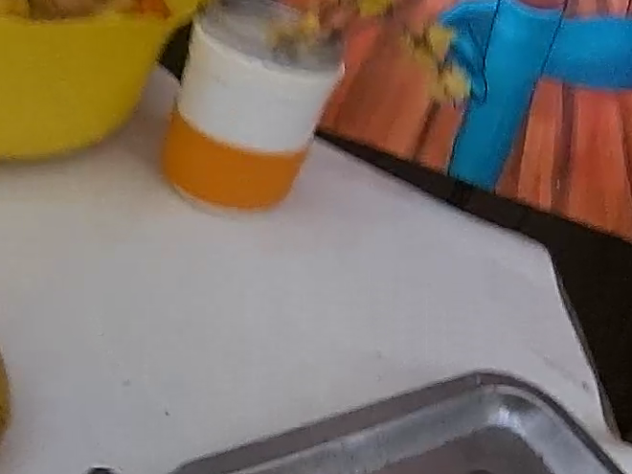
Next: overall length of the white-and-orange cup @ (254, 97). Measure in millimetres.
114 mm
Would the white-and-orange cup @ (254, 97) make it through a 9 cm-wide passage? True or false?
true
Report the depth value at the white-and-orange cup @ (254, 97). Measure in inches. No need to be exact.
13 in
